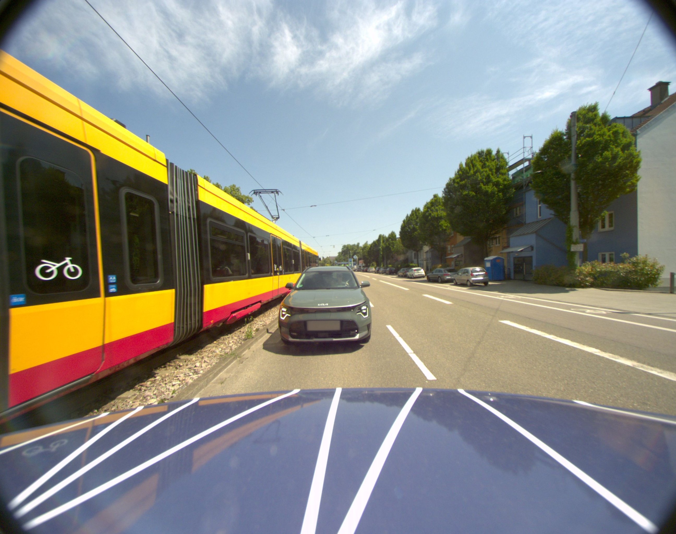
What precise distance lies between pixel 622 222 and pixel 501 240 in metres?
11.6

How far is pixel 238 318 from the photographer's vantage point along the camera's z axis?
5.98 metres

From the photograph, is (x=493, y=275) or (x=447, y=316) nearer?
(x=447, y=316)

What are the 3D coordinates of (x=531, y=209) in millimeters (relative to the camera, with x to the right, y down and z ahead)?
(17013, -5305, 21056)

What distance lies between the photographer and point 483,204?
73.9 ft

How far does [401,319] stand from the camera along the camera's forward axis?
7.30 meters

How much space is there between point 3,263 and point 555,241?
26.7 meters

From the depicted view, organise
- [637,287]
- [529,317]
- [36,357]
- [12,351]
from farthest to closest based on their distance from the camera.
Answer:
[637,287]
[529,317]
[36,357]
[12,351]

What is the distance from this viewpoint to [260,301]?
757 cm

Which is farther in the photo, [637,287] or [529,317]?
[637,287]

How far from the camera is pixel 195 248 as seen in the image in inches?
170

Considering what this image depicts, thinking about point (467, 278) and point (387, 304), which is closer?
point (387, 304)

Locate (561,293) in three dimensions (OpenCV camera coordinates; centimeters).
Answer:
(1241, 136, 1324)

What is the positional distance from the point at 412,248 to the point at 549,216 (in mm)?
28692

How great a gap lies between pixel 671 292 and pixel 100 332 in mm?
25598

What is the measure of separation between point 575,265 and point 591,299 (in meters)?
9.33

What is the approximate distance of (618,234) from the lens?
15.3 meters

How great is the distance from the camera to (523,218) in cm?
2346

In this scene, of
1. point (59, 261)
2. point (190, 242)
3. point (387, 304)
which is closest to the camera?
point (59, 261)

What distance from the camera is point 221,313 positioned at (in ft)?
16.8

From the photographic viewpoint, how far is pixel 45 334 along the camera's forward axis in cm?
208

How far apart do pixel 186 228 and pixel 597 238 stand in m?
24.2

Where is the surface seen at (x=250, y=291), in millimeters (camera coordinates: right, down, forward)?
(-2511, 621, 6715)
